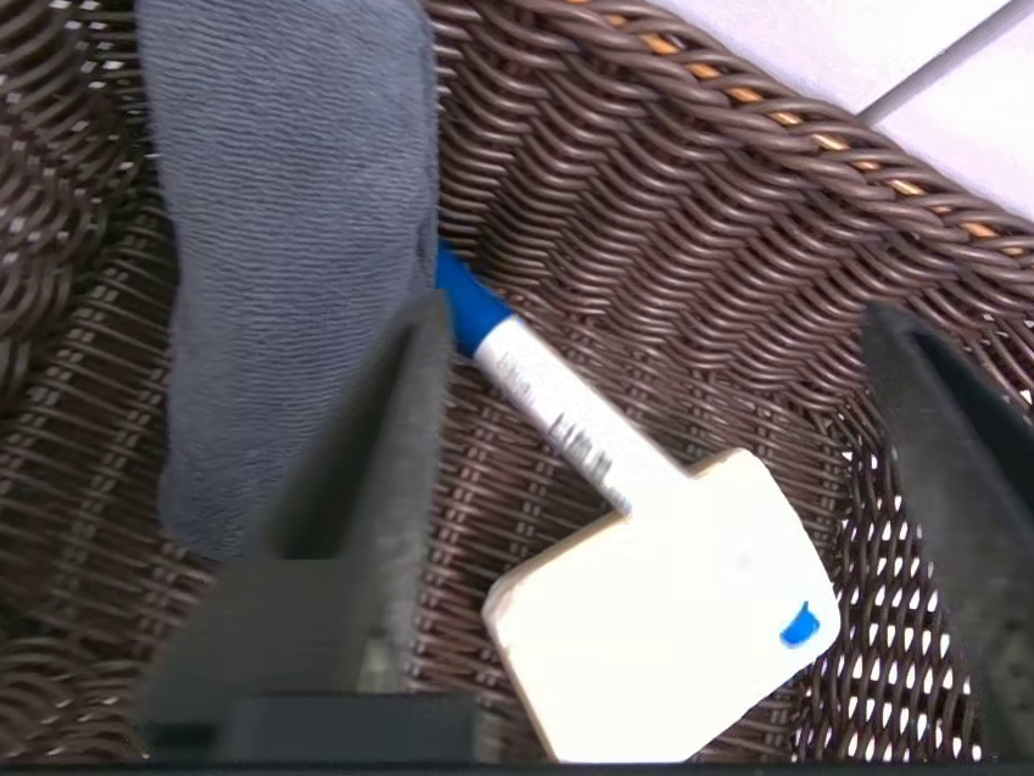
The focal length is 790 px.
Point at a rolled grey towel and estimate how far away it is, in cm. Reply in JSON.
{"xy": [283, 217], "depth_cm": 14.9}
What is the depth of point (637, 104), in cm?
17.4
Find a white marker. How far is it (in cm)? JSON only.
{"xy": [558, 406], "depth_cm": 21.3}
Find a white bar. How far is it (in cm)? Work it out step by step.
Location: (657, 619)
Edges: (524, 702), (813, 548)
Apparent size = sqrt((813 - 524)^2 + (702 - 548)^2) = 327 px
Physical size: about 9.0 cm
Depth = focal length * physical size / apparent size = 790 * 9.0 / 327 = 21.7 cm
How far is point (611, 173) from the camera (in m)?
0.194
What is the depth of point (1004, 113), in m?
0.163
